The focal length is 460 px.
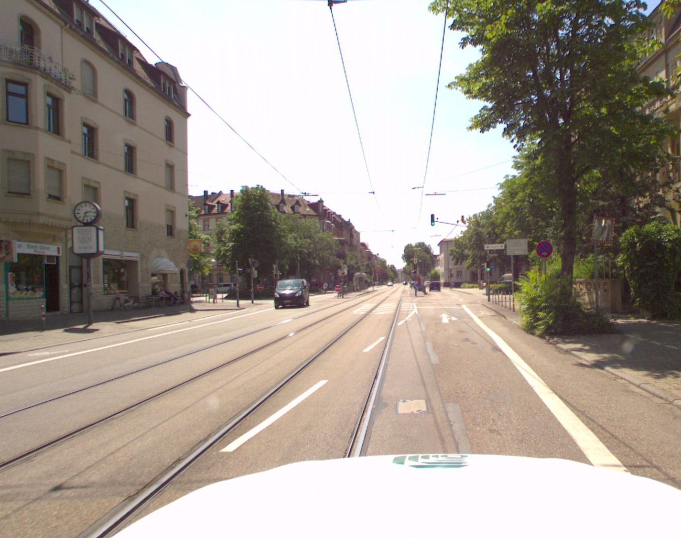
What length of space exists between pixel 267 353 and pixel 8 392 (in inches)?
167

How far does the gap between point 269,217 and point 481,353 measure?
52378 mm

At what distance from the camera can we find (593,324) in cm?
1188

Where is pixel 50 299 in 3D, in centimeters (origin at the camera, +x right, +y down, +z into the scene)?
(-1394, 154, 2613)

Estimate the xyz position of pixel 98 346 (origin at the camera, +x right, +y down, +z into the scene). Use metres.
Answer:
(-6.72, 2.22, 14.82)

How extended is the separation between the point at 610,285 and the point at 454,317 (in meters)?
6.64

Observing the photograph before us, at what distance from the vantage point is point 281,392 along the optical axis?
673 centimetres

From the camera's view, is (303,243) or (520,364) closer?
(520,364)

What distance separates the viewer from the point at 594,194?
18.1 metres

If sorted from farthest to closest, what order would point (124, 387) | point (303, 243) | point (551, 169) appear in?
point (303, 243) → point (551, 169) → point (124, 387)

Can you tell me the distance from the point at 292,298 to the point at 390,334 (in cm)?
1939

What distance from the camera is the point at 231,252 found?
186 ft

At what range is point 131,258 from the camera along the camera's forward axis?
32.7 metres

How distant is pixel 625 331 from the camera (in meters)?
11.6

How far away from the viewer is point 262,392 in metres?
6.73

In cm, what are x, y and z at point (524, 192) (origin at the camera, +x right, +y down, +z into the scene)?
(1626, -658, 3839)

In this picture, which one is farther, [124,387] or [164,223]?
[164,223]

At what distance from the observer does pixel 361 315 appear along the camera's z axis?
2195 centimetres

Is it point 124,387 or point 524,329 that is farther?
point 524,329

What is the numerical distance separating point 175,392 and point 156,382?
3.21 ft

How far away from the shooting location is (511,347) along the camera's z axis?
1044cm

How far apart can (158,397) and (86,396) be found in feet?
3.80

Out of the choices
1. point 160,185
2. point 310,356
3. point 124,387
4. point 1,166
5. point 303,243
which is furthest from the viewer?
point 303,243
